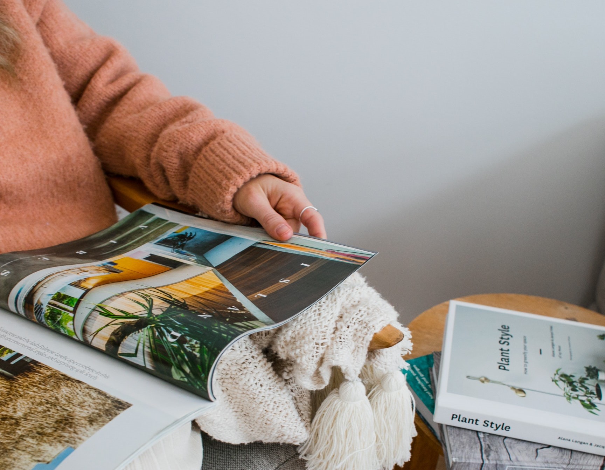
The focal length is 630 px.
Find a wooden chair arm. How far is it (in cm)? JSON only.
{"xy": [143, 196], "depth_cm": 74.7}
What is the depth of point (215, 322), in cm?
46.6
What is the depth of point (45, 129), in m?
0.70
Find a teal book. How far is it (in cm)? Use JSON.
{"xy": [423, 389], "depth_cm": 66.0}
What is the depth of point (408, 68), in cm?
96.0
